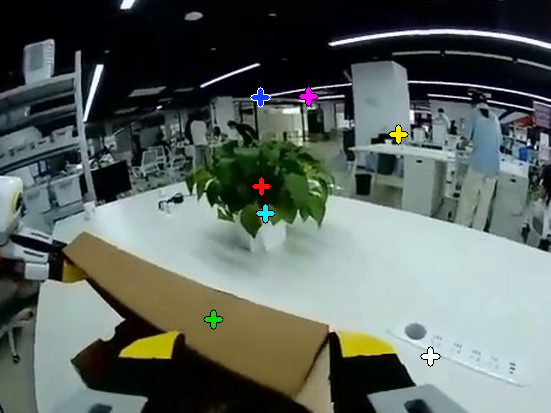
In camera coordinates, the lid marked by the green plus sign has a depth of 106 mm.
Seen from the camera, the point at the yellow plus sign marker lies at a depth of 4573 mm.
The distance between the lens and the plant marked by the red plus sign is 577 mm.
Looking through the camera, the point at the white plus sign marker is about 295 mm away.
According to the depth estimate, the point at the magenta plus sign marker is 5624 mm from the camera.
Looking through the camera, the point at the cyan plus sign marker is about 630 mm away.
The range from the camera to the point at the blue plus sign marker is 5760 mm.
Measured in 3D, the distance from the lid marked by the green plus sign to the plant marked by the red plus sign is 481 mm.
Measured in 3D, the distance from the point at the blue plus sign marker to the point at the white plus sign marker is 6204 mm.
